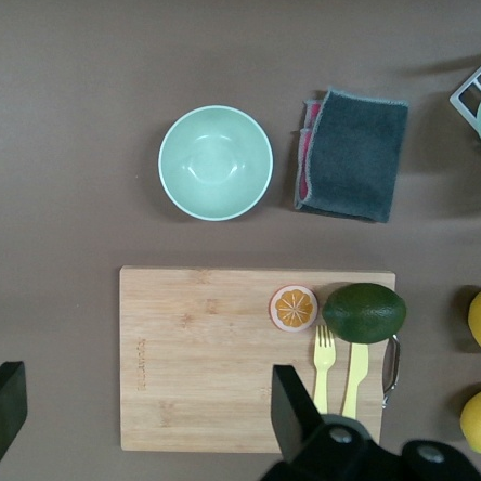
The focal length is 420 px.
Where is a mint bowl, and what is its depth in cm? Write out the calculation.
Position in the image: (216, 163)
Opposite edges: (216, 105), (216, 220)
Size in the image = 220 - 105 = 115 px
Real size ≈ 12.1 cm
Distance = focal length · real size / size in the image = 420 · 12.1 / 115 = 44.2 cm
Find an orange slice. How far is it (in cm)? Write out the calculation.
Position in the image: (294, 308)
Opposite edges: (293, 285), (293, 332)
Size in the image = 332 - 285 = 47 px
Real size ≈ 5.7 cm
Distance = focal length · real size / size in the image = 420 · 5.7 / 47 = 50.9 cm
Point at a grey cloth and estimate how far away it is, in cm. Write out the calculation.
Position in the image: (351, 155)
Opposite edges: (337, 215), (358, 97)
Size in the image = √((358 - 337)² + (215 - 97)²) = 120 px
Real size ≈ 13.6 cm
Distance = focal length · real size / size in the image = 420 · 13.6 / 120 = 47.6 cm
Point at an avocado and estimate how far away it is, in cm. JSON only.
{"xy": [364, 312], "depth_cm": 44.4}
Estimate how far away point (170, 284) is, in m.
0.499
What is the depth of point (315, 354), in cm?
50.1
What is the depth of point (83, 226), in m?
0.503
